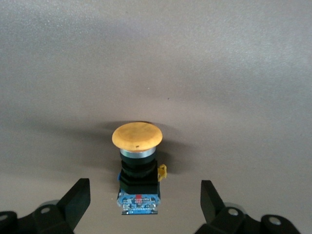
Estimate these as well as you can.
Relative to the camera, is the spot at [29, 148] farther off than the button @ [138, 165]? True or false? True
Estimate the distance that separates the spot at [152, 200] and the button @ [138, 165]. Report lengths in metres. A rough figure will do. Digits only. 0.04
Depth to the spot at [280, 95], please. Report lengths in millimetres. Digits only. 160
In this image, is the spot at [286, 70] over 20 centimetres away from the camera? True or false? False
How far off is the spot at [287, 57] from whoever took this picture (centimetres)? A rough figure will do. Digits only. 15
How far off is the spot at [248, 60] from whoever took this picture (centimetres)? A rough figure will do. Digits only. 15
